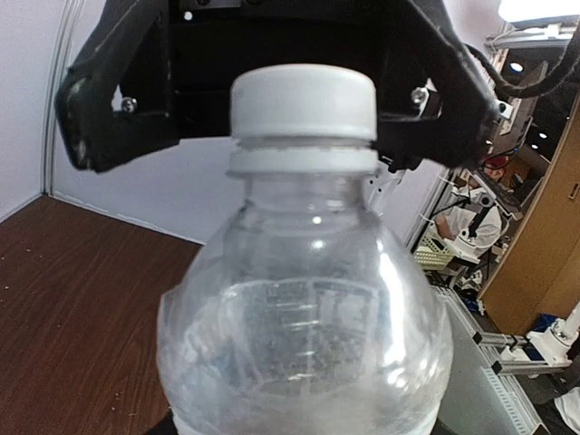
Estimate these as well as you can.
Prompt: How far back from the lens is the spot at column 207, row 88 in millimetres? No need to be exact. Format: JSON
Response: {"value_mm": 107}

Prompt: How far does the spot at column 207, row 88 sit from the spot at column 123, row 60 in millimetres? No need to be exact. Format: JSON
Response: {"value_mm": 59}

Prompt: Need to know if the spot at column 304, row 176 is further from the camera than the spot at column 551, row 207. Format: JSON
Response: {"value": false}

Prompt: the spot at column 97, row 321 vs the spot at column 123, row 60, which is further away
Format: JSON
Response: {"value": "spot at column 97, row 321"}

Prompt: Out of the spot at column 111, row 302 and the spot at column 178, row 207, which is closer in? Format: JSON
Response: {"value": "spot at column 111, row 302"}

